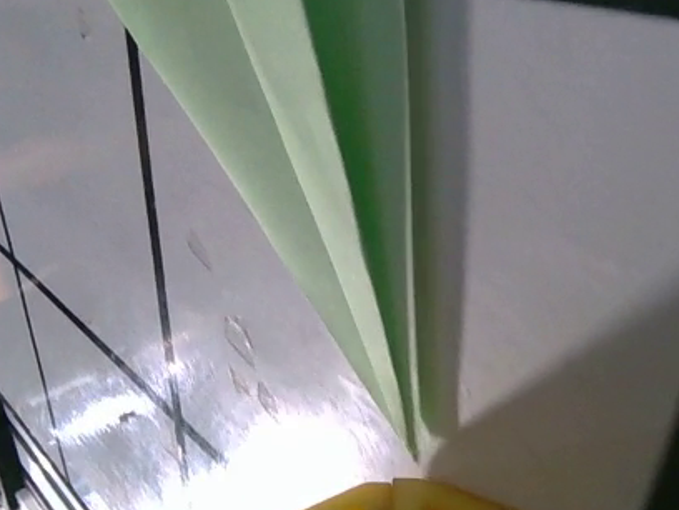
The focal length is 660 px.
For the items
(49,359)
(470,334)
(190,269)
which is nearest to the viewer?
(470,334)

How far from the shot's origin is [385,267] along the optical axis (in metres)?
0.079

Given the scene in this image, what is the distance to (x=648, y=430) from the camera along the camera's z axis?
2.40 inches

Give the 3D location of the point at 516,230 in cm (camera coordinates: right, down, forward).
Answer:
(1.8, -0.2, 6.6)

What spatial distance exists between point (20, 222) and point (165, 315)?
84 mm

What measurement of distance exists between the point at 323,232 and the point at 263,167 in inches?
0.60

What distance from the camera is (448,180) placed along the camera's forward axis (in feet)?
0.231

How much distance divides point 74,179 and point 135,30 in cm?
5.6

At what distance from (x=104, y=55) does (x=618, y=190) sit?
3.93 inches

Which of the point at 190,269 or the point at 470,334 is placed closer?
the point at 470,334

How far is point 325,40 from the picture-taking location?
7.4 centimetres

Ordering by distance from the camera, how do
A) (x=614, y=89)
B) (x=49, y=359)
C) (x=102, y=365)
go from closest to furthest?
(x=614, y=89) → (x=102, y=365) → (x=49, y=359)

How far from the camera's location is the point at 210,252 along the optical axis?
0.116 metres

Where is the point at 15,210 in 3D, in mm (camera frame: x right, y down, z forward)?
(-95, -13, 198)

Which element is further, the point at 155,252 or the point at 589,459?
the point at 155,252

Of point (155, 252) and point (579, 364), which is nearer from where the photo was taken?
point (579, 364)

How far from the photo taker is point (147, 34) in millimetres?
107

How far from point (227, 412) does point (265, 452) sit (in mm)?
13

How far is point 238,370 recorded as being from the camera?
122 millimetres

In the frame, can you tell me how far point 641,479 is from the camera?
0.063 metres

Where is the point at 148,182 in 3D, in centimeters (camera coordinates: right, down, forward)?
(-3.5, -1.3, 12.6)

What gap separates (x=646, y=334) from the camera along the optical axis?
58mm

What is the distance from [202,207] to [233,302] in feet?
0.056
